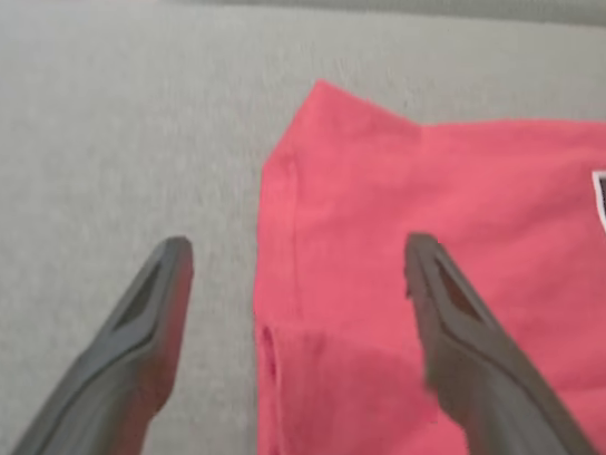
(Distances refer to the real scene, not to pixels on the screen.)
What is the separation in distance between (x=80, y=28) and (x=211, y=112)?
13.6cm

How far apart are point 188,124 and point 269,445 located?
16.3 cm

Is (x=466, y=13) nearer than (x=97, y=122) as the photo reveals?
No

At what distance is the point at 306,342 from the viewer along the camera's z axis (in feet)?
0.520

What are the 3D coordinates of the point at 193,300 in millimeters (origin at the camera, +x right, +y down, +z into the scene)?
(-38, 25, 191)

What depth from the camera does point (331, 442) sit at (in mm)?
152

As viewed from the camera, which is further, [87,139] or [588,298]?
[87,139]

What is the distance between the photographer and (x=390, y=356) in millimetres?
163

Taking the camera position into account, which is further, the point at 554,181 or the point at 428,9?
the point at 428,9

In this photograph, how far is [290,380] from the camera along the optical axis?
0.506 ft

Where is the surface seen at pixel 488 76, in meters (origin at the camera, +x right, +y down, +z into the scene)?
(0.110, -0.090, 0.321)

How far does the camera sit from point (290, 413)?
5.96 inches

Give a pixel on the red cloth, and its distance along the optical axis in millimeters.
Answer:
(362, 404), 156 millimeters

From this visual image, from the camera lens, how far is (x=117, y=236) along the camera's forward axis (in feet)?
0.684

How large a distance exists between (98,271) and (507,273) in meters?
0.148

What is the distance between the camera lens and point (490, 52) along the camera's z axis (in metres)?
0.348

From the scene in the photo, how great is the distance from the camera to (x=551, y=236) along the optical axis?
0.212m

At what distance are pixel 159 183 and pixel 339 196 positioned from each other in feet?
0.252
